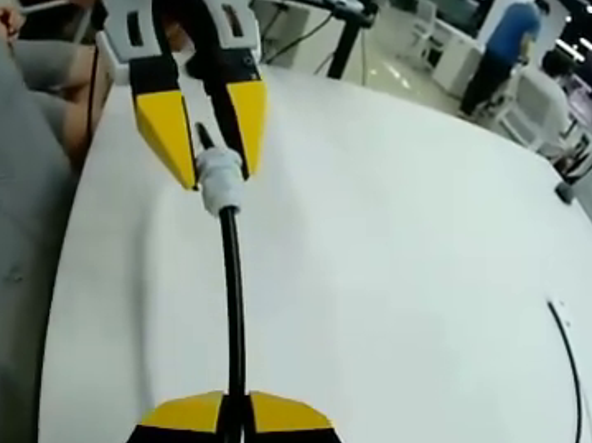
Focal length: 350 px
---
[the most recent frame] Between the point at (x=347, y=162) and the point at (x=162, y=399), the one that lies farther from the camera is the point at (x=347, y=162).
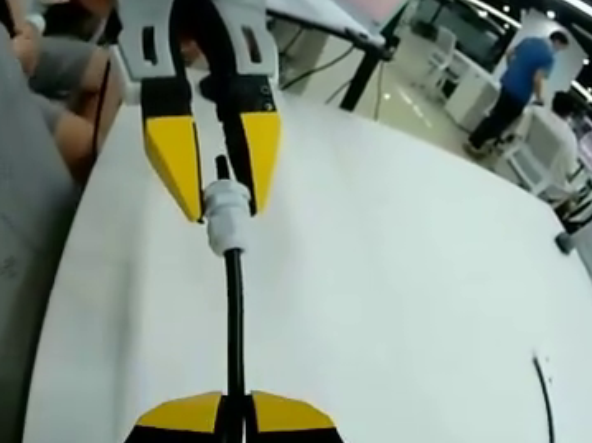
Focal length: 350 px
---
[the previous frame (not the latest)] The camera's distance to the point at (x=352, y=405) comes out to 0.221 metres.
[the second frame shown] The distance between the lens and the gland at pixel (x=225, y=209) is 0.150 metres.
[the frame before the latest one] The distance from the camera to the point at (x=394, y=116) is 0.592 metres.
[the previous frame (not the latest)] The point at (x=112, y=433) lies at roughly 0.153 metres from the camera.
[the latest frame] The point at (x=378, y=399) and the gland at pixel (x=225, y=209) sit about 0.216 metres from each other.
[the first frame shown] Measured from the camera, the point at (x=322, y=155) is 0.417 metres away.
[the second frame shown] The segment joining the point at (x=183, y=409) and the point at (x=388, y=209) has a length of 0.404 metres.
